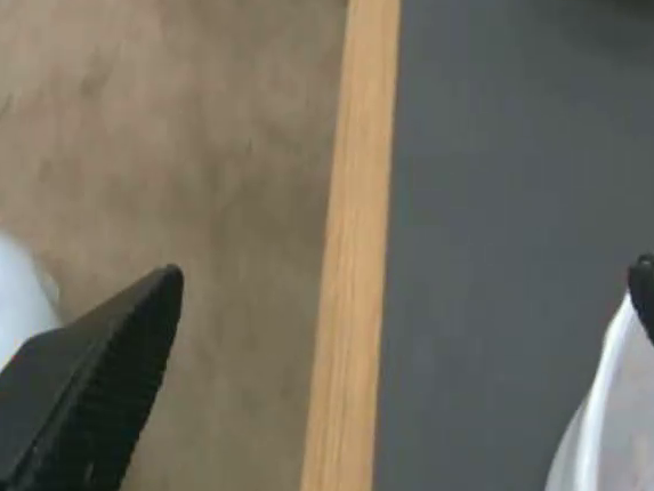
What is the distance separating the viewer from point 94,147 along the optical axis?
1235 millimetres

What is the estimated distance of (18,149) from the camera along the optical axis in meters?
1.224

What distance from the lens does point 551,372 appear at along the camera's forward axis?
0.913 feet

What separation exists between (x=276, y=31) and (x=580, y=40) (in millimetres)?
1095

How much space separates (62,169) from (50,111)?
123 mm

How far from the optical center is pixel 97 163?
1223 millimetres

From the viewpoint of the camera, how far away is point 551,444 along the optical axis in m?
0.265

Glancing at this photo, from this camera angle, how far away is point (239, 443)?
1.041 meters

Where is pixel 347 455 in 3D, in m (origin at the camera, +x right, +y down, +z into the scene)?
(0.010, 0.073, 0.258)

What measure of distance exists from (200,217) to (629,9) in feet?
3.109

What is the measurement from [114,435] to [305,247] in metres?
1.088

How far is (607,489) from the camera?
25.8 centimetres

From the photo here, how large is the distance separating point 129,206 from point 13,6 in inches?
20.62

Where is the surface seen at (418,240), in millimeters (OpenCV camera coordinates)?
(51, -2, 301)

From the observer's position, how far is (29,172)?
1204 millimetres

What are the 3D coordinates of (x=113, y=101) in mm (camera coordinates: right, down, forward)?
(-482, -247, 1280)

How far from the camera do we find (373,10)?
360 mm

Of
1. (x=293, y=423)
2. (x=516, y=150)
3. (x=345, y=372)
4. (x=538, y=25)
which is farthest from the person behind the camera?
(x=293, y=423)

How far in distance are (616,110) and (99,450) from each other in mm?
352

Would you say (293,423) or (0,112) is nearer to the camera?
(293,423)

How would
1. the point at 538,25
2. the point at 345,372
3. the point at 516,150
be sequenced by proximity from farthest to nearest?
the point at 538,25 > the point at 516,150 > the point at 345,372

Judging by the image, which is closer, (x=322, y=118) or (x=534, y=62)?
(x=534, y=62)

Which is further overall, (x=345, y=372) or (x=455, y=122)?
(x=455, y=122)
